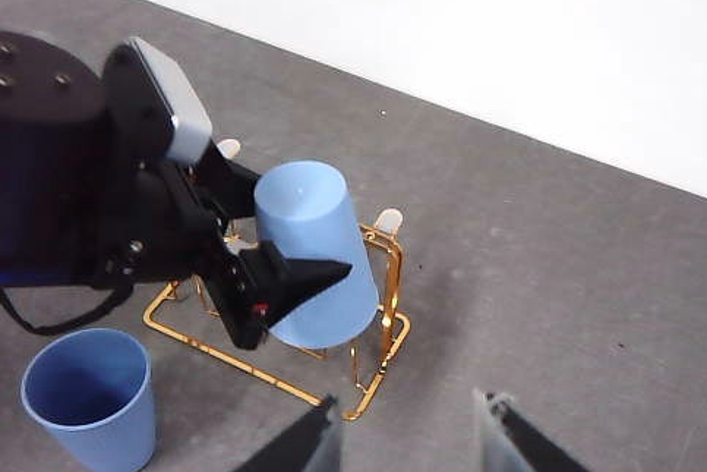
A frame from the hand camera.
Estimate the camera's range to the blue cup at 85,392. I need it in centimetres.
51.8 centimetres
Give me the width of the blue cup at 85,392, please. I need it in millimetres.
108 millimetres
